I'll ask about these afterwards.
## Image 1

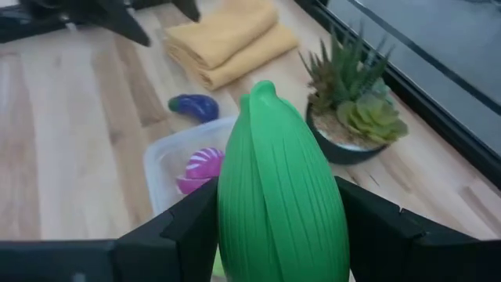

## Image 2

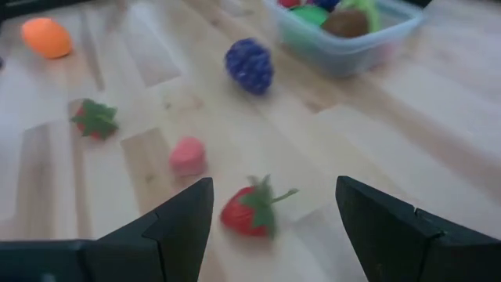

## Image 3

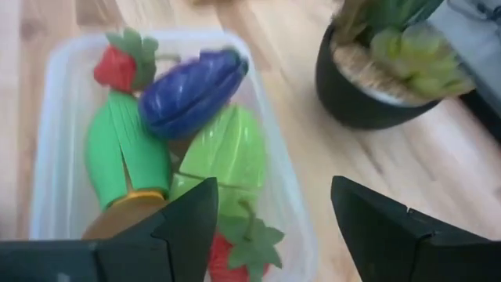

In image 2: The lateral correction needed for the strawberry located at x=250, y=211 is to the left.
